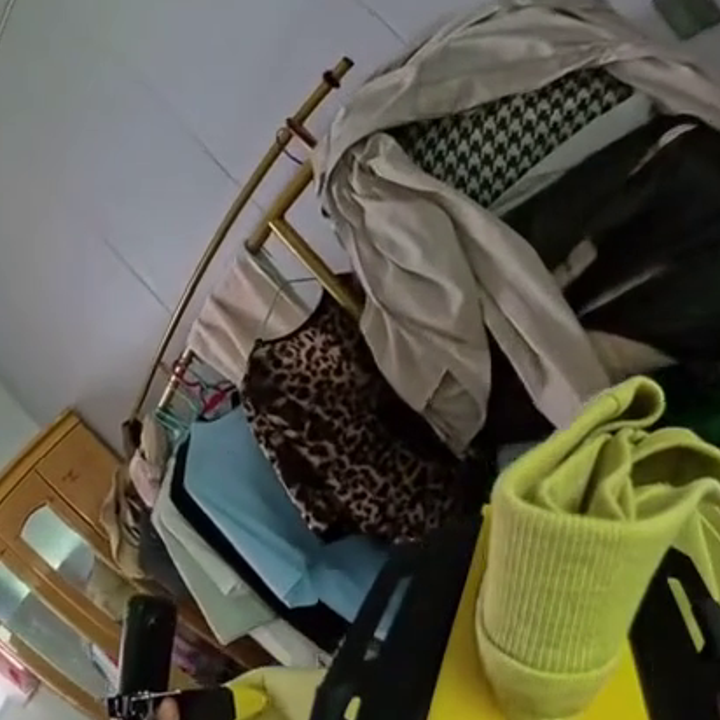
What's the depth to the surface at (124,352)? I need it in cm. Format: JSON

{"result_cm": 233.0}

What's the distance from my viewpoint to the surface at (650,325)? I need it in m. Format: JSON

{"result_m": 0.598}

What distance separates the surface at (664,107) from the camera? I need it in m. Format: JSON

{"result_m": 0.552}

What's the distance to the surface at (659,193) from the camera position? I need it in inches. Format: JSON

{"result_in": 21.7}

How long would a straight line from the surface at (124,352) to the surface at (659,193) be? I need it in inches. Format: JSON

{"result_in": 90.9}

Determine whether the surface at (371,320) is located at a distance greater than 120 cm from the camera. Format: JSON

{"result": false}

